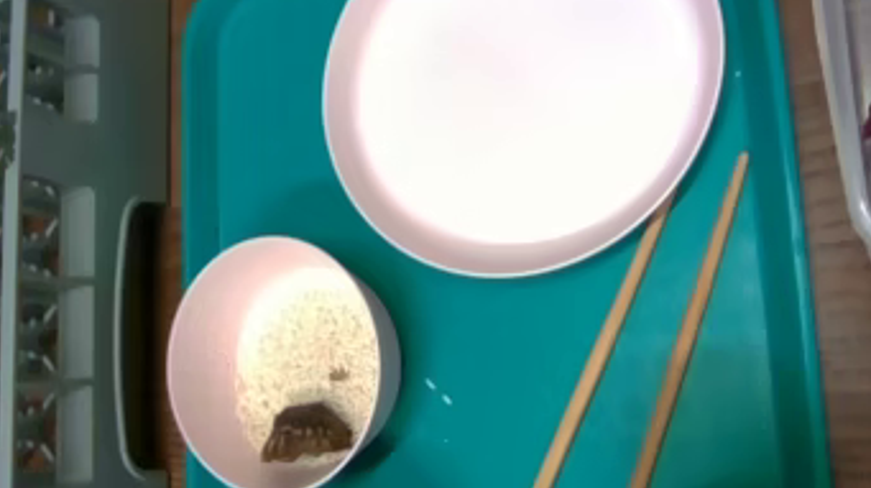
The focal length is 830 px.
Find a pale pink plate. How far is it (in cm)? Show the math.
Position in the image: (527, 42)
Edges: (325, 74), (721, 74)
Size in pixels = 721 - 325 = 396 px
Real size ≈ 18.5 cm
Distance from the camera = focal length × real size / size in pixels = 830 × 18.5 / 396 = 38.8 cm
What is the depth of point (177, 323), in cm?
41.1
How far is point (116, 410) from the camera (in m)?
0.44
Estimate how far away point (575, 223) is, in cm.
36.4
